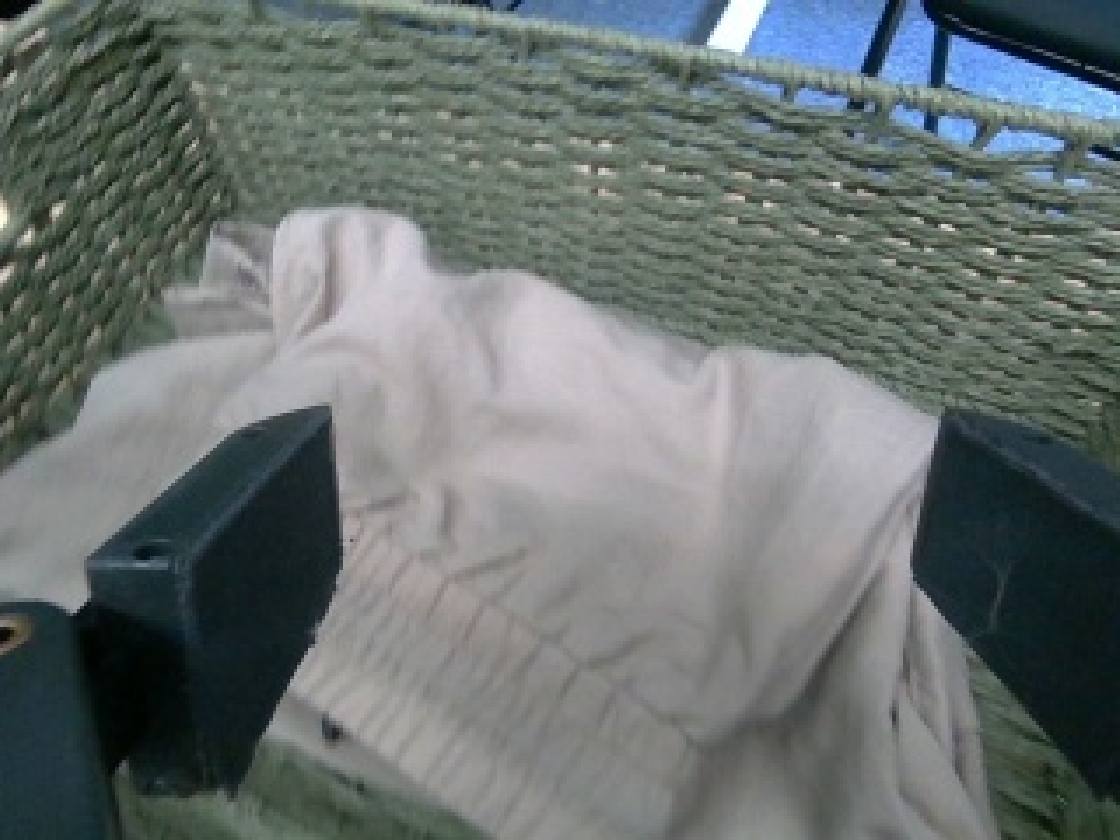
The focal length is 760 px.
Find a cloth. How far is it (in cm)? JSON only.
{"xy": [638, 652], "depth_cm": 19.9}
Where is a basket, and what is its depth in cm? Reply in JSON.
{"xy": [1051, 285], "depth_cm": 22.5}
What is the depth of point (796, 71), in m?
0.209
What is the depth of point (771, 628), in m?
0.189
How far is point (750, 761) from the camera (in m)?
0.197
